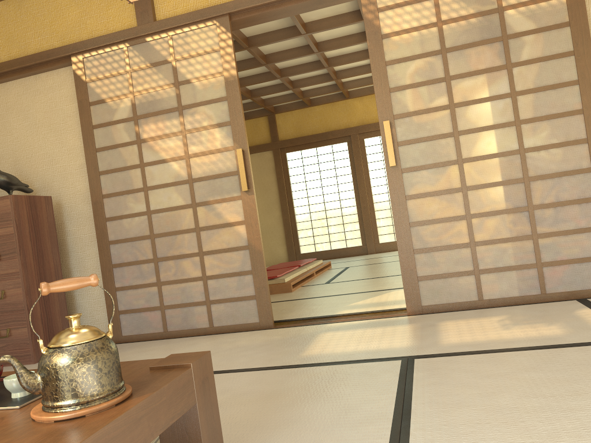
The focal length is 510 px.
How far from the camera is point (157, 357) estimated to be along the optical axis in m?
3.19

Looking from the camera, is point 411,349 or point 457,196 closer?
point 411,349

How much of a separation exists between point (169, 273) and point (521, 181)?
8.27ft

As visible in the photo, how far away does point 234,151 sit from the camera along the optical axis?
145 inches

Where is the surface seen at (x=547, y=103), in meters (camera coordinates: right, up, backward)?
(1.56, 0.73, -3.17)

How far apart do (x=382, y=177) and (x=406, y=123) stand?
607 cm

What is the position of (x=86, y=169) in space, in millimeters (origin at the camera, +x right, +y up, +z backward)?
(-1615, 404, -3961)

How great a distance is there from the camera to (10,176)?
152 inches

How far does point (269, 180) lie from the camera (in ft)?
32.4

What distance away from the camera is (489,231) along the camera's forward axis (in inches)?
129

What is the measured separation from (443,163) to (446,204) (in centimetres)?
27

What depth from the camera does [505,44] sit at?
3211 millimetres

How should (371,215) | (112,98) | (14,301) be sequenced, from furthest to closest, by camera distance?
1. (371,215)
2. (112,98)
3. (14,301)

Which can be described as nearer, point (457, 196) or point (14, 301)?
point (457, 196)

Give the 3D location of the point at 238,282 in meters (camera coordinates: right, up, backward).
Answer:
(-0.41, -0.44, -3.69)

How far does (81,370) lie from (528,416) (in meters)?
1.30

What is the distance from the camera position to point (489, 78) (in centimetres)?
325

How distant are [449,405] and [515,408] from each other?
0.21 m

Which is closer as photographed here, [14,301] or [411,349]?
[411,349]

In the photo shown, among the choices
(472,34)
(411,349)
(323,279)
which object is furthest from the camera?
(323,279)

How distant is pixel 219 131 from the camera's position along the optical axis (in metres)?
3.70

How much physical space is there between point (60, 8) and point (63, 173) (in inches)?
51.9

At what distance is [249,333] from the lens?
352 centimetres
